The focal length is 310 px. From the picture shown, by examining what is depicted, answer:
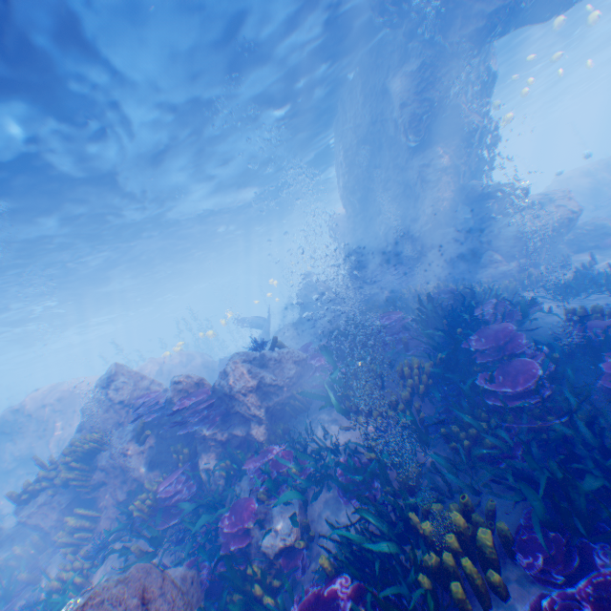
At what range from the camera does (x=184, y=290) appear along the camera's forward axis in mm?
53094

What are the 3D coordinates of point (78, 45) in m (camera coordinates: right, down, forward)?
(-6.08, -6.97, 8.19)

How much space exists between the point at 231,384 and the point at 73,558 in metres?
5.60

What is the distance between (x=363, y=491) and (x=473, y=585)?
8.08ft

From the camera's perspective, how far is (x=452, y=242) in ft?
51.5

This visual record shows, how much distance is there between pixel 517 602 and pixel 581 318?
642 cm

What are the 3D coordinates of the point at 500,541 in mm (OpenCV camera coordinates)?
(2659, 3218, 4160)

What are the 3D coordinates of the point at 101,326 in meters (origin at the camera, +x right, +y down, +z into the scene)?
(-33.07, 3.48, 49.56)

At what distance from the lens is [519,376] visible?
5.66 m

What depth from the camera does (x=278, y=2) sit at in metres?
9.66

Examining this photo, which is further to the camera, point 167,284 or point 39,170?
point 167,284

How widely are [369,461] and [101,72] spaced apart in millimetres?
12975

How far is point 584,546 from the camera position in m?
3.71

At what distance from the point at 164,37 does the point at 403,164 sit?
11.8 m

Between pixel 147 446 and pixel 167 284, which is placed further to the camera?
pixel 167 284

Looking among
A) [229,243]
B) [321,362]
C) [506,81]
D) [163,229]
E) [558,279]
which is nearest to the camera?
[321,362]

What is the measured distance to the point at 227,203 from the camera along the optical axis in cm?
2389

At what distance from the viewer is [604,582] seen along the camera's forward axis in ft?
9.42

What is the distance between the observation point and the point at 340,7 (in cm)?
1095

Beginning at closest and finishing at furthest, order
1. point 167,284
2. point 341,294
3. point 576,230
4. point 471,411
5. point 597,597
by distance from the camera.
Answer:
point 597,597 → point 471,411 → point 576,230 → point 341,294 → point 167,284

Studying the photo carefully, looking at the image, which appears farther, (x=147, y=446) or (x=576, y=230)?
(x=576, y=230)

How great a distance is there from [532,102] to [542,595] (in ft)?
173

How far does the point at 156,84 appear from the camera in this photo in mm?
10477
